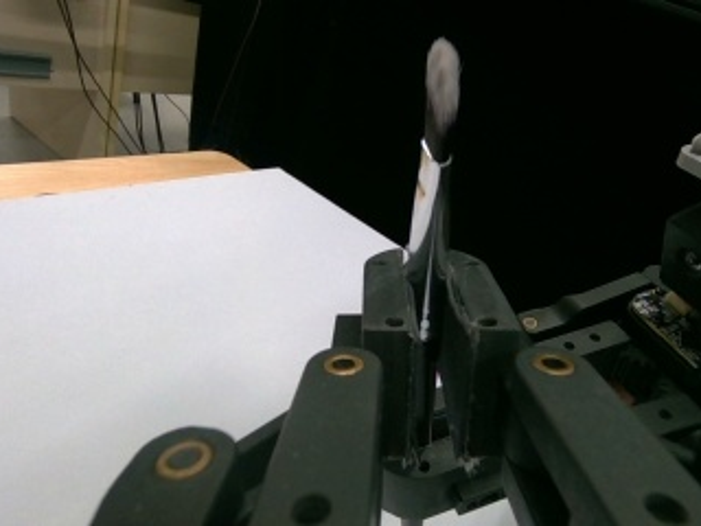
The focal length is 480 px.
**Tell me the distance between the slim black makeup brush at (439, 165) and the point at (101, 441). Reply in plain English.**
I get 23.2 centimetres.

**If you measured straight from the point at (191, 64) to the point at (117, 143) with a ruler, what would you get? Reply in plain English.**
~37.0 centimetres

**Given the slim black makeup brush at (439, 165) and the point at (117, 143), return the one closer to the camera. Reply in plain English.**
The slim black makeup brush at (439, 165), I think.

**Quick one: the point at (380, 275) nearer the lens than the point at (167, 305)? Answer yes or no.**
yes

**Which is farther away in this picture, the point at (101, 441) or the point at (231, 362)? Reply in plain English.**
The point at (231, 362) is farther.

**what is distance between the point at (167, 305) and the point at (380, 275)
Reply in plain English.**
They're about 27.2 centimetres apart.

**Distance, the point at (231, 362) to the point at (377, 237)? Reply in plain English.**
I get 26.2 centimetres.

**From the camera, how far is the point at (377, 237)? Reply in plain English.**
That's 52.8 centimetres.

